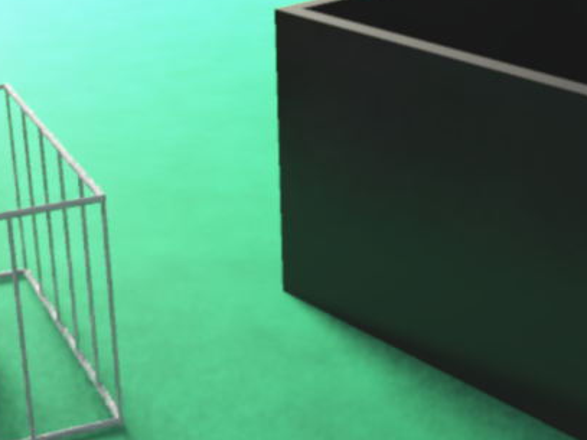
Is the spot at pixel <266, 179> farther from the camera than the spot at pixel <297, 121>, or is it the other way around?
A: the spot at pixel <297, 121> B: the spot at pixel <266, 179>
Answer: B
Along the viewing direction, how far away is the spot at pixel <521, 292>?
A: 86.4 cm B: 163.9 cm
Answer: A
I need the depth offset of the spot at pixel <137, 74> relative to the spot at pixel <206, 423>, please.
A: 114.9 cm B: 183.8 cm C: 71.8 cm
Answer: C
Tell me the distance between the camera and the spot at pixel <530, 117>.
A: 9.4 cm B: 39.8 cm C: 19.3 cm D: 81.9 cm
Answer: D
does the spot at pixel <296, 149> exceed 170 cm in distance from the camera
A: Yes B: No
Answer: B
